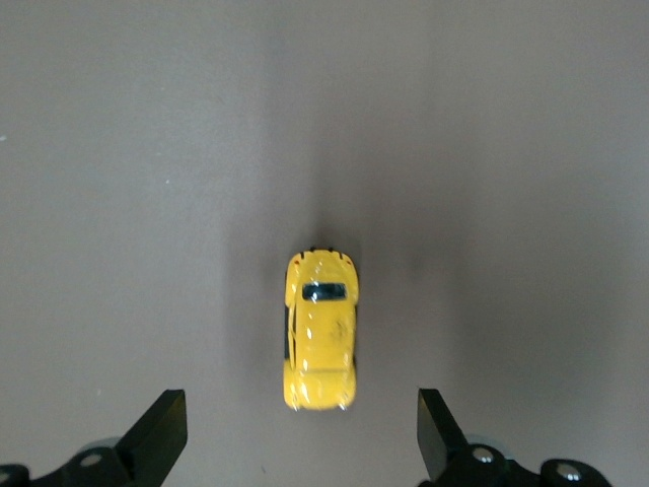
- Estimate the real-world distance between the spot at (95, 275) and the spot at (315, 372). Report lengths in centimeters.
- 14.9 centimeters.
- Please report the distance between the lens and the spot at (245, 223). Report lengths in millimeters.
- 247 millimeters.
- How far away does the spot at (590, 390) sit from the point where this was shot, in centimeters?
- 29.1 centimeters.
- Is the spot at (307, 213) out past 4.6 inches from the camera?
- Yep.
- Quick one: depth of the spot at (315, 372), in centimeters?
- 23.8 centimeters.
